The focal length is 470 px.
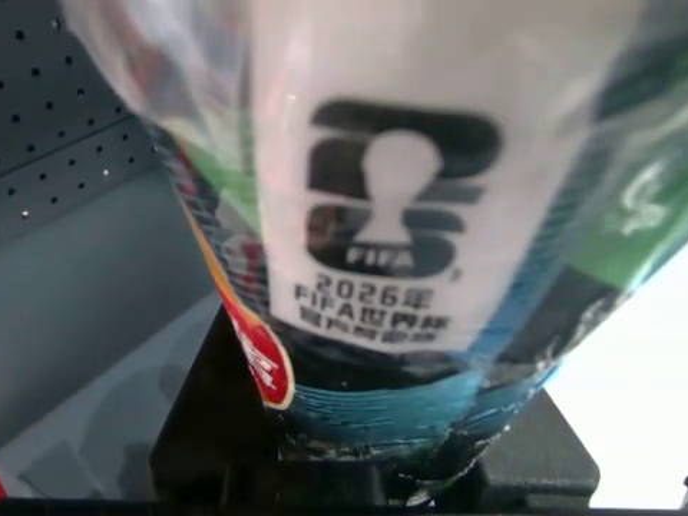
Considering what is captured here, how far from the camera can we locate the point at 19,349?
275mm

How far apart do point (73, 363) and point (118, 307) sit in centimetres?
4.8

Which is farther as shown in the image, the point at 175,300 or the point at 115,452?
the point at 175,300

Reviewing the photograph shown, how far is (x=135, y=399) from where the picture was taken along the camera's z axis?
0.867 feet

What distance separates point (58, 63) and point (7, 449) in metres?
0.25

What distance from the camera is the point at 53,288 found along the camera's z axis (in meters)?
0.31

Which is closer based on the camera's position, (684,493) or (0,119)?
(0,119)

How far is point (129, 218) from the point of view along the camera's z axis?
369mm

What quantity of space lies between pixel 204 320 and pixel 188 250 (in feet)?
0.23

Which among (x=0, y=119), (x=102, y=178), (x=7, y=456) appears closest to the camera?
(x=7, y=456)

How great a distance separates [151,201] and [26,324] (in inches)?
5.59

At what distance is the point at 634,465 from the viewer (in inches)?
15.62

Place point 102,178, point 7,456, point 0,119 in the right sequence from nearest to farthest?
1. point 7,456
2. point 0,119
3. point 102,178

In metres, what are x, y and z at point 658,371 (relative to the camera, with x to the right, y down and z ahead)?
(0.295, 0.107, 0.460)

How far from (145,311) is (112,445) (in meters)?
0.09

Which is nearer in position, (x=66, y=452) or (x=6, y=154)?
(x=66, y=452)

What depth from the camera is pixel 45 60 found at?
0.980ft

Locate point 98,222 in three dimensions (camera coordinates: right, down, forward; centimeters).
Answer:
(-19.8, -2.8, 36.1)

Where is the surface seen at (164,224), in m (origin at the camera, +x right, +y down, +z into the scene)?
(-0.147, -0.027, 0.371)

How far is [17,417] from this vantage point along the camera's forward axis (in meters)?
0.24

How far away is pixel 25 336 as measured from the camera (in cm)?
28.2

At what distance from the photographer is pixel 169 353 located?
29.0 cm

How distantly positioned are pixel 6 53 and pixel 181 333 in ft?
0.69
